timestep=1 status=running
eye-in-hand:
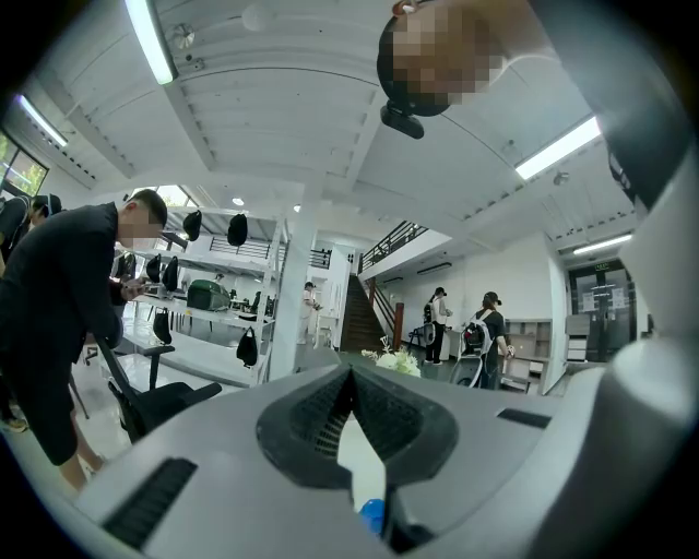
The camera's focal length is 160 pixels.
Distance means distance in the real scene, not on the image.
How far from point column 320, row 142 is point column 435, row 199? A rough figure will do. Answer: about 1.7m
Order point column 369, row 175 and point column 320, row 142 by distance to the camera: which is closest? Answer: point column 320, row 142
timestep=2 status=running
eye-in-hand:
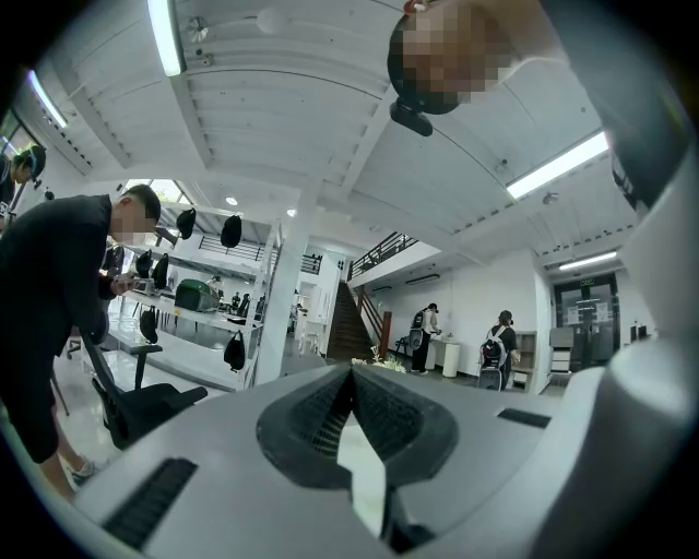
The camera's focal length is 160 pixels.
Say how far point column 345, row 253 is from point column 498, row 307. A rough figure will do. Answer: about 4.8m
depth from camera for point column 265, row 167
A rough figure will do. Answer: about 1.7m
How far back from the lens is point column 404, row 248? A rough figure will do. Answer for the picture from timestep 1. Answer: about 3.8m
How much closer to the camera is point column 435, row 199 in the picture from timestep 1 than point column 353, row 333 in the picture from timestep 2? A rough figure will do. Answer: 2.3m
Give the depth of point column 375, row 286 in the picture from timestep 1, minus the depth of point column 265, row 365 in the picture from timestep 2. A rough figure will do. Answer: 3.5m
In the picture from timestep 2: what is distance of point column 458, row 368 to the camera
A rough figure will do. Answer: about 2.9m
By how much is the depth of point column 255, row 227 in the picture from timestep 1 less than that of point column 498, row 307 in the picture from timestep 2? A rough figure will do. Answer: 1.0m
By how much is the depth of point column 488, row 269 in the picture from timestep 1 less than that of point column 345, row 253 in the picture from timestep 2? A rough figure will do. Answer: 3.2m
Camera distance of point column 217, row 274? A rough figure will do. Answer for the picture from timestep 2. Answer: about 1.5m
